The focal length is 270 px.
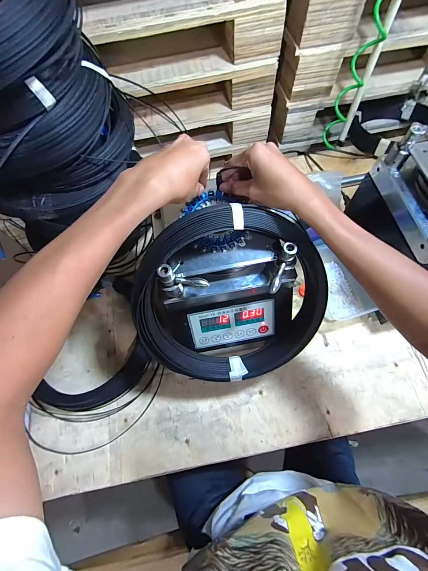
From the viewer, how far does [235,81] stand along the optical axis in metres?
0.714

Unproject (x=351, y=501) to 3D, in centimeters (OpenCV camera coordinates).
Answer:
(17.1, 26.8, 33.0)

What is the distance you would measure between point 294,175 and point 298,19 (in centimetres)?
58.7

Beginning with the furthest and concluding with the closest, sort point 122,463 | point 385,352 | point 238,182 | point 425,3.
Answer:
point 425,3
point 385,352
point 122,463
point 238,182

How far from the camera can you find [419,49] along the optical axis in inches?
30.14

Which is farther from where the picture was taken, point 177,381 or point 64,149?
point 177,381

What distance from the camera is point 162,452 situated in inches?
21.02

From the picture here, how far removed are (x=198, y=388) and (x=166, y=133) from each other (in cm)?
71.8

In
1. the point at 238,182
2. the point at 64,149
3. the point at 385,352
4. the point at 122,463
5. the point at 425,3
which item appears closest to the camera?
the point at 238,182

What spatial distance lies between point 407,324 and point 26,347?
0.400 m

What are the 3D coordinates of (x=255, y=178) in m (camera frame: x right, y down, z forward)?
(0.056, -0.145, 0.358)

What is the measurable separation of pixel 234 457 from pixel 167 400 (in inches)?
6.87

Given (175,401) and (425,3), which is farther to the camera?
(425,3)

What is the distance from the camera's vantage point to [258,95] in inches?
29.72

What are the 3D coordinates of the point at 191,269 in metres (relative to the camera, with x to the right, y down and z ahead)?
(-0.033, -0.023, 0.386)

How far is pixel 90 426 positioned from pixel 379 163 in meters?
0.785

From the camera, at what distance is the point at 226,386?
1.878 ft

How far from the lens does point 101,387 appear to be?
0.555 meters

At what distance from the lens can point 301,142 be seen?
911mm

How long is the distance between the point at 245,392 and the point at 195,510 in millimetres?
255

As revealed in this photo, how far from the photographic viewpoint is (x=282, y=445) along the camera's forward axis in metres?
0.530

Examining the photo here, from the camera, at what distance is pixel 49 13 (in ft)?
1.220

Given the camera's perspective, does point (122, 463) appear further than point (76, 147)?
Yes
